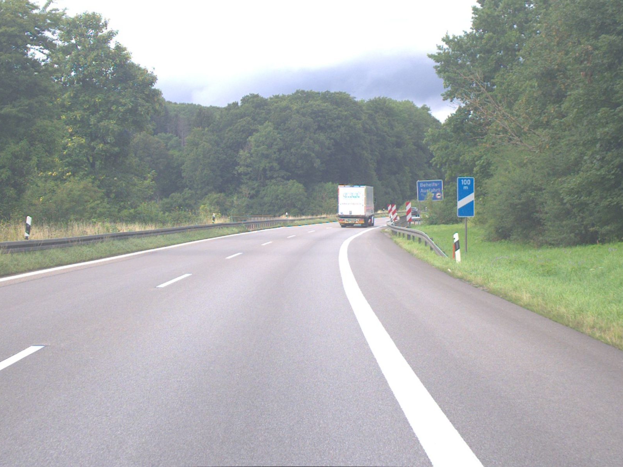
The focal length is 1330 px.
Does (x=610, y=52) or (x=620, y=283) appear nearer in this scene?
(x=620, y=283)

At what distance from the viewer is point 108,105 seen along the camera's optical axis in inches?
2948

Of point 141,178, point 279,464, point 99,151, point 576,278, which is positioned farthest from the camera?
point 141,178

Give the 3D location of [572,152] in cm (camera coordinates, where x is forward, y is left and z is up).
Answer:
(4517, -881, 272)

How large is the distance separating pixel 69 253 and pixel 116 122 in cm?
3388

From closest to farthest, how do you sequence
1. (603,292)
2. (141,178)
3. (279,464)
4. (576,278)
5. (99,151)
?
1. (279,464)
2. (603,292)
3. (576,278)
4. (99,151)
5. (141,178)

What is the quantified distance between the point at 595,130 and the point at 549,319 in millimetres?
27931

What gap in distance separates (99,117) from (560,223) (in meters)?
34.3

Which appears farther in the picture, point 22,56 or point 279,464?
point 22,56

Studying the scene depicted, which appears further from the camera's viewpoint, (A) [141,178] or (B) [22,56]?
(A) [141,178]

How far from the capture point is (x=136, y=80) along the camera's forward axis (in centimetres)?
7389

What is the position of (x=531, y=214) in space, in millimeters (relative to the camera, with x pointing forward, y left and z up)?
(48684, -8007, 678)

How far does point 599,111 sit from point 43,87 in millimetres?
20143

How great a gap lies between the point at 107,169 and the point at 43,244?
35.2 meters

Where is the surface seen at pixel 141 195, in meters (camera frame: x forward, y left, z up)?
(72.89, 9.30, 2.09)

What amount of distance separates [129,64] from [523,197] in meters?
34.3

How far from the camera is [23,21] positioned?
4639 cm

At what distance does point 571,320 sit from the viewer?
19.1 m

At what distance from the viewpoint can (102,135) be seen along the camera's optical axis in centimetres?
7450

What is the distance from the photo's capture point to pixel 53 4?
48.6 m

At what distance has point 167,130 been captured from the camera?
76912 millimetres

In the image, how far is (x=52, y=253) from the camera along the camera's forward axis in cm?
3585

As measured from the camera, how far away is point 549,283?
24.4 meters
